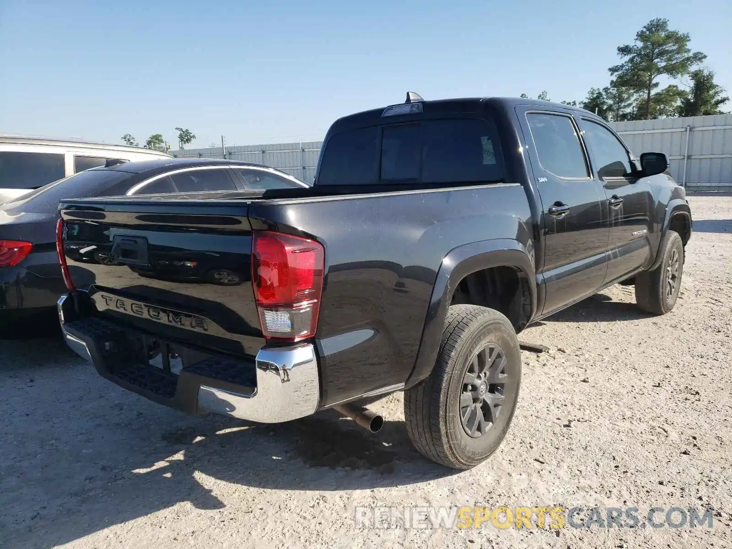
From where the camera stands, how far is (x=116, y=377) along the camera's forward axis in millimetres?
2498

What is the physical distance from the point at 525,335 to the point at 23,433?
401cm

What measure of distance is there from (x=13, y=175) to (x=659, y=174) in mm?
7134

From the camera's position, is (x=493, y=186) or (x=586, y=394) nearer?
(x=493, y=186)

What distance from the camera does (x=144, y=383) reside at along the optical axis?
2.39m

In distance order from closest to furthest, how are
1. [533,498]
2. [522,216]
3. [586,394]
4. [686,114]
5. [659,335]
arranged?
[533,498] < [522,216] < [586,394] < [659,335] < [686,114]

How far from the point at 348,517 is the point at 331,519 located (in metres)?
0.08

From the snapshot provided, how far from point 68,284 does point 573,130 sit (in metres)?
3.52

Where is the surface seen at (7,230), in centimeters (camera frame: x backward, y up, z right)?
(-387, 33, -267)

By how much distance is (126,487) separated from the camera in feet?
8.76

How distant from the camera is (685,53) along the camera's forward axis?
4097cm

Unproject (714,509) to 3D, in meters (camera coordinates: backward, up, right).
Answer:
(-2.36, -1.07, 1.58)

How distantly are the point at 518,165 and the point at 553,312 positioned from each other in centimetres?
111

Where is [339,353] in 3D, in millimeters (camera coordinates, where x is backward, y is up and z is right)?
(-2059, -315, -106)

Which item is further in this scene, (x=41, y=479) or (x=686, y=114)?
(x=686, y=114)

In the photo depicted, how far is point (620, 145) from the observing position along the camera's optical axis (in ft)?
15.0

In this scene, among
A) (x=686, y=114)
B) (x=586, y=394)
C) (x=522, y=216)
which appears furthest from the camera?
(x=686, y=114)

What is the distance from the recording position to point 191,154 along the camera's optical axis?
29859mm

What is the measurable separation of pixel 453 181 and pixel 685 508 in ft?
7.08

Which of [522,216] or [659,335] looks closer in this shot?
[522,216]

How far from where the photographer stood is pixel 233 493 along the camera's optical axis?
2592 mm

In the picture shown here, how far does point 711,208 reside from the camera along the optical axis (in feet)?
49.4

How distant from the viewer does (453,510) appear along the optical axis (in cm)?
243
